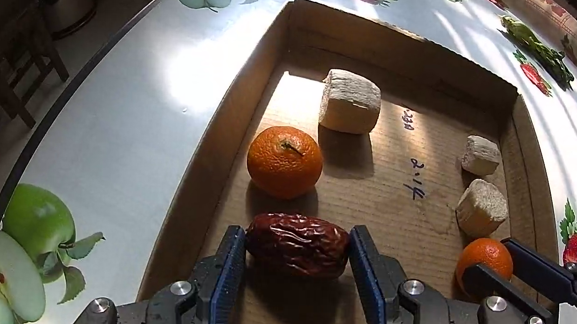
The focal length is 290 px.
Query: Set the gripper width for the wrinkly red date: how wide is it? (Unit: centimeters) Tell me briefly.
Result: Looks like 2.6 centimeters.
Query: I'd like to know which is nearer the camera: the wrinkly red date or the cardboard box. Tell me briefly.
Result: The wrinkly red date, I think.
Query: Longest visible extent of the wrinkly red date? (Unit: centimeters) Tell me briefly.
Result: 4.2 centimeters end to end.
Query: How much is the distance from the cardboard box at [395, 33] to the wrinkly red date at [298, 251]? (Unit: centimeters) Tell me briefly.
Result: About 16.2 centimeters, straight-line.
